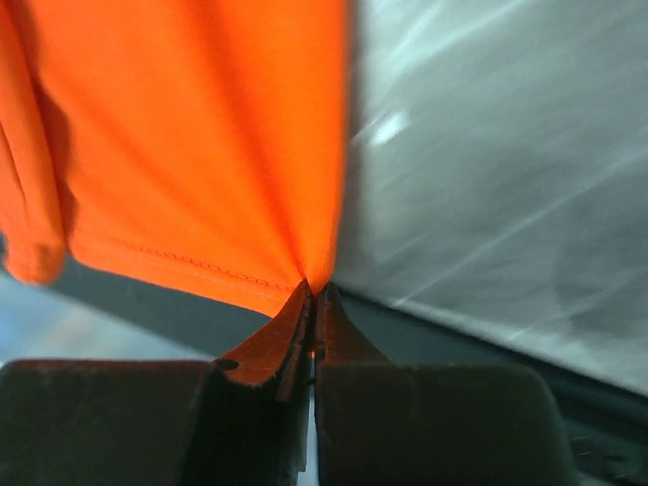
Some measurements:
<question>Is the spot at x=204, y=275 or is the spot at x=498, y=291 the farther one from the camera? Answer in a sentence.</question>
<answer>The spot at x=204, y=275 sits farther back.</answer>
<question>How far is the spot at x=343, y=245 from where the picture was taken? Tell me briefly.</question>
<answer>Depth: 140 mm.</answer>
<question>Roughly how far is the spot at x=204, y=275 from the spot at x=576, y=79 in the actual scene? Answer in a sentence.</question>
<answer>I'd say 135 mm.</answer>
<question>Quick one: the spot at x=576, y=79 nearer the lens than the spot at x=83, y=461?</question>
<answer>no</answer>
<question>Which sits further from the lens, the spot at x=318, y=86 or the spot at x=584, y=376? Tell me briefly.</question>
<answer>Looks like the spot at x=584, y=376.</answer>
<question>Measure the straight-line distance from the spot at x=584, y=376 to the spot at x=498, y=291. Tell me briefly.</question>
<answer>About 53 mm.</answer>
